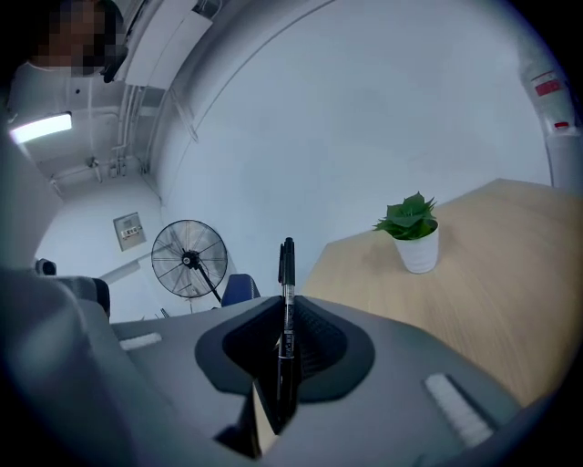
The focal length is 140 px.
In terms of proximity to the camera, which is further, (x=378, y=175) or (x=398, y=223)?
(x=378, y=175)

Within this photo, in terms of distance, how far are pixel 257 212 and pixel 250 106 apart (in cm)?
74.2

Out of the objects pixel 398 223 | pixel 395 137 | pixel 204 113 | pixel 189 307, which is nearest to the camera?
pixel 398 223

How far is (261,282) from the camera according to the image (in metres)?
1.15

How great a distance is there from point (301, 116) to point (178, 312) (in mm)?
3004

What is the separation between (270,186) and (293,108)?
1.570 ft

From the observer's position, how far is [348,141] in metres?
0.56

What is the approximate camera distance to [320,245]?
799mm

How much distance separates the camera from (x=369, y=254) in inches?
17.05

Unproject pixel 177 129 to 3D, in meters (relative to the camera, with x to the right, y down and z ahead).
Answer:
(-1.373, -1.243, 1.188)

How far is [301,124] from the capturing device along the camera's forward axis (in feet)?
2.06

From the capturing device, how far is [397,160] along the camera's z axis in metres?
0.48

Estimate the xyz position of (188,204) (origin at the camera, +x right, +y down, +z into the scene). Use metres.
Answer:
(-1.191, -0.297, 1.412)

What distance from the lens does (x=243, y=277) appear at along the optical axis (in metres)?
0.68

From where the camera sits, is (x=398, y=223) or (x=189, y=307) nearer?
(x=398, y=223)

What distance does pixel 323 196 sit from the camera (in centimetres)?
70.2

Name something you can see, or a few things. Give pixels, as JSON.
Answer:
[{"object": "black marker", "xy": [287, 275]}]

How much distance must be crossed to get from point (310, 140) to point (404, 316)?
77.5cm
